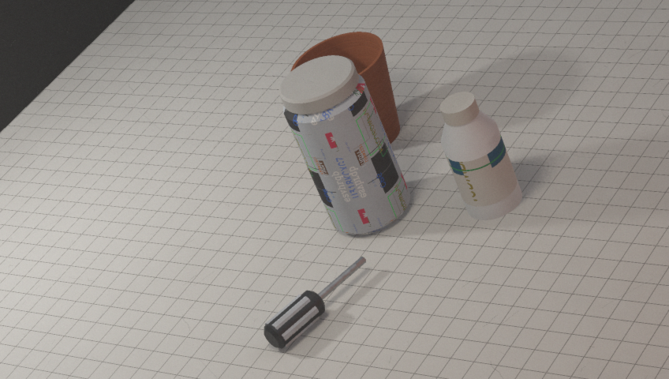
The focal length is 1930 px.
**Is the spot at 109,22 farther from the camera than the screwdriver at 302,312? (Y/N)**
Y.

**If I'm looking through this camera, how far away is the spot at 298,122? Round it.**
Roughly 1.6 metres.

**Depth of the bottle at 478,159 from the viewer? Round it.**
Roughly 1.6 metres.

**The spot at 106,116 or the spot at 312,315, farther from camera?**
The spot at 106,116.

